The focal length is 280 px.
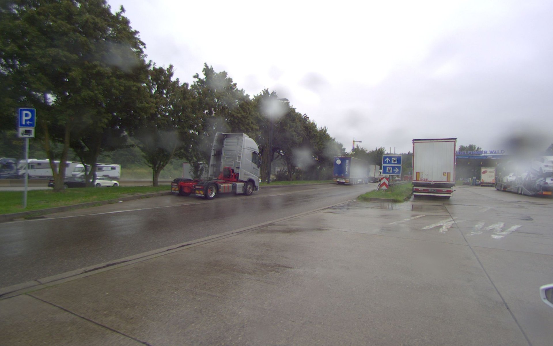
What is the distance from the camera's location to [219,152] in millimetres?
18909

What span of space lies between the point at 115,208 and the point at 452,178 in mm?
19222

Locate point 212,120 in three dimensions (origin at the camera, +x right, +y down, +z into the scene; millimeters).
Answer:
(-4957, -3905, 21272)

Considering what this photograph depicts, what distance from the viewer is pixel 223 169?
18.8m

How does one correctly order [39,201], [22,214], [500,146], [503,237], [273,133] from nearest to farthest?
[503,237] < [22,214] < [39,201] < [273,133] < [500,146]

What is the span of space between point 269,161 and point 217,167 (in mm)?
10907

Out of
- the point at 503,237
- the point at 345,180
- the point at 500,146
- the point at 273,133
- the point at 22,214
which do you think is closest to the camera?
the point at 503,237

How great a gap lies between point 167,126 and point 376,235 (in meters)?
16.3

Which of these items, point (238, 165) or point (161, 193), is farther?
point (238, 165)

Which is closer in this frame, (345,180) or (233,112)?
(233,112)

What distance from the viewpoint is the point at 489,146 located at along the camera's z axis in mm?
61742

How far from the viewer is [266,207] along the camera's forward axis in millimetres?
11529

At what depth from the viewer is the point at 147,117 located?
1815 centimetres

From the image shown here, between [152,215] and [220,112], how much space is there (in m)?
13.4

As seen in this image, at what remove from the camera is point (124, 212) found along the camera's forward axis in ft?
32.1

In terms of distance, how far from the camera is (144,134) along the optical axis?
742 inches

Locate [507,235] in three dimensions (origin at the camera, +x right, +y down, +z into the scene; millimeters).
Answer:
(5784, 1473, 7178)

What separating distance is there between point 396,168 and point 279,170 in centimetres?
2112

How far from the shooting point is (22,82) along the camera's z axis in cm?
1284

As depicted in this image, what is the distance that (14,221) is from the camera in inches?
297

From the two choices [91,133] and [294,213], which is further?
[91,133]

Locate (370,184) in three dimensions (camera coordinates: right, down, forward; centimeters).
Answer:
(659, 63, 2036)

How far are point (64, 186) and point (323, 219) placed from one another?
1437 cm
